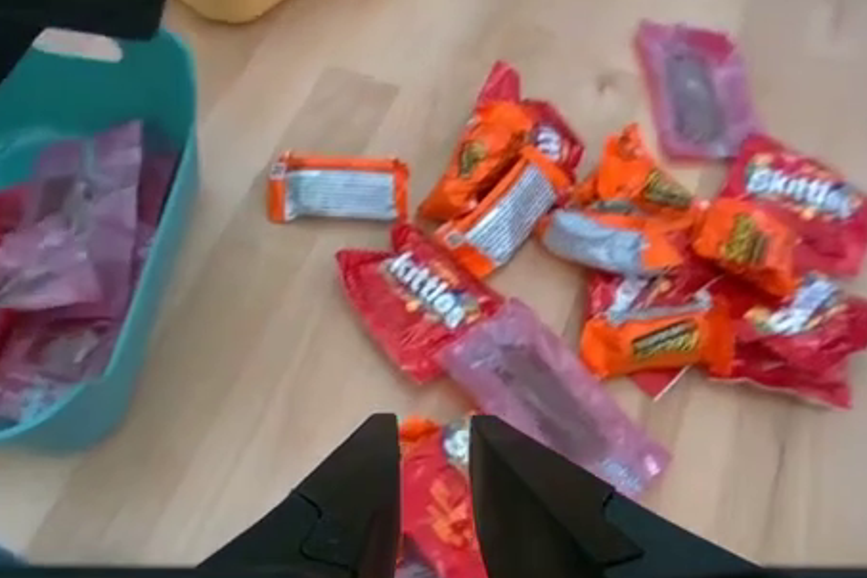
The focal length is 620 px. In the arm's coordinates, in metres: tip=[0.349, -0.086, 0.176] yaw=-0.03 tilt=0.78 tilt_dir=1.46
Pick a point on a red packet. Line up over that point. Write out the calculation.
Red packet: at (437, 513)
Going straight down, the gripper lands at: (377, 547)
Error right in the picture ≈ 0.025 m
Error up in the picture ≈ 0.012 m
Picture right, in the arm's axes = (cos(yaw), sin(yaw)) = (cos(-0.03), sin(-0.03)) = (1.000, -0.030)
Picture up, in the arm's axes = (-sin(yaw), cos(yaw)) = (0.030, 1.000)
Move = error right × picture right + error up × picture up = 0.025 × (1.000, -0.030) + 0.012 × (0.030, 1.000) = (0.025, 0.011) m
Target = tip + move = (0.349, -0.086) + (0.025, 0.011) = (0.374, -0.075) m
Distance to move = √(0.025² + 0.011²) = 0.027 m
Already lined up (within 0.02 m)? 0.027 ≥ 0.02, so no
